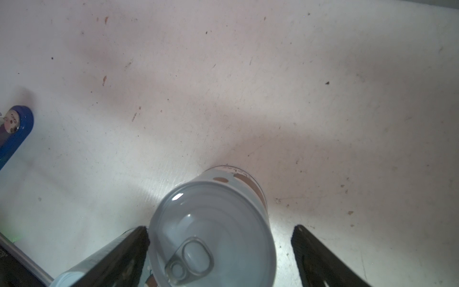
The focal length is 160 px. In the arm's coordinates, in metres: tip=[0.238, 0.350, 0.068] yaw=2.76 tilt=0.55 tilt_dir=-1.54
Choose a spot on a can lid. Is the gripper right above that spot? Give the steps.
Can lid: pixel (212, 243)
Where the gripper would land: (218, 234)
Gap right in the picture ≈ -0.003 m
Gap up in the picture ≈ -0.006 m
Picture right, in the arm's axes = (cos(yaw), sin(yaw)) = (cos(2.76), sin(2.76)) = (-0.928, 0.372)
Picture up, in the arm's axes = (-sin(yaw), cos(yaw)) = (-0.372, -0.928)
Move = gap right · picture right + gap up · picture up = -0.003 · (-0.928, 0.372) + (-0.006) · (-0.372, -0.928) = (0.005, 0.004) m
Goal = tip + move = (0.238, 0.350) + (0.005, 0.004) = (0.243, 0.354) m
Length of the move = √(0.005² + 0.004²) = 0.006 m
Lined up (within 0.02 m)? 0.006 < 0.02, so yes
